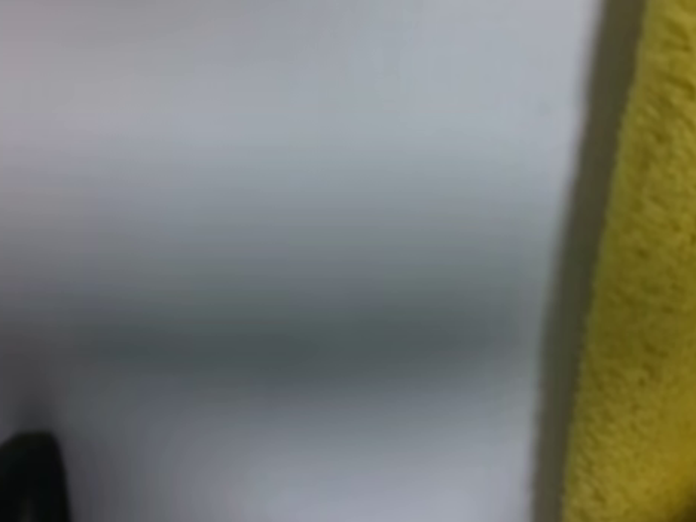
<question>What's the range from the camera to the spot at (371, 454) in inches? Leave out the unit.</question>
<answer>5.0</answer>
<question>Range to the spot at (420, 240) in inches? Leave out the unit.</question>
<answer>4.5</answer>
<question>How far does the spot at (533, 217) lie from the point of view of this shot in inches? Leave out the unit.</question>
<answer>4.5</answer>
